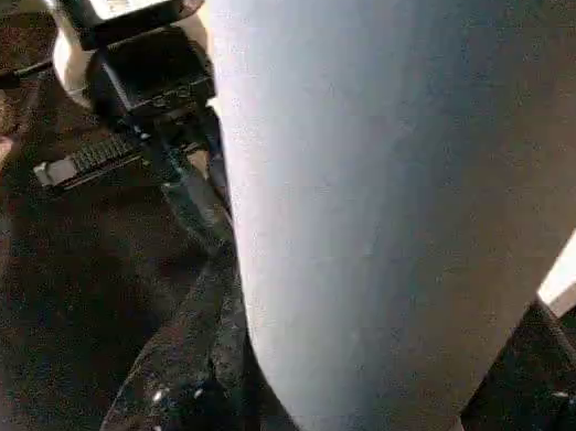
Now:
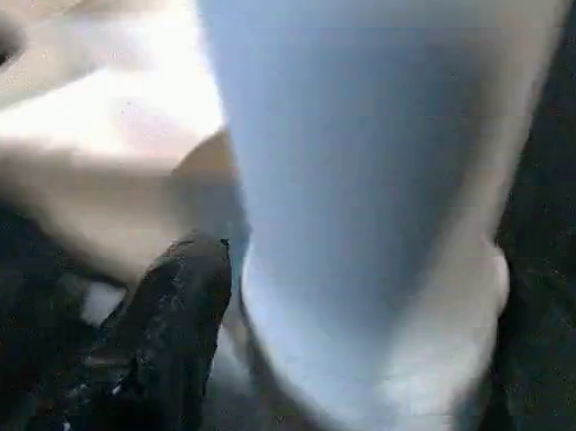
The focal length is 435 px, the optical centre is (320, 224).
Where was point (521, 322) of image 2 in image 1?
on the gripper
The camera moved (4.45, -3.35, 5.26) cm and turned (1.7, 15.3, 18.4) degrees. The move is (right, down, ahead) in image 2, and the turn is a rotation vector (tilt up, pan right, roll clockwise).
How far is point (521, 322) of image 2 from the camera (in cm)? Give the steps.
Match in image 1: it moves with the camera, so can't triangulate
Estimated depth ≈ 7.8 cm
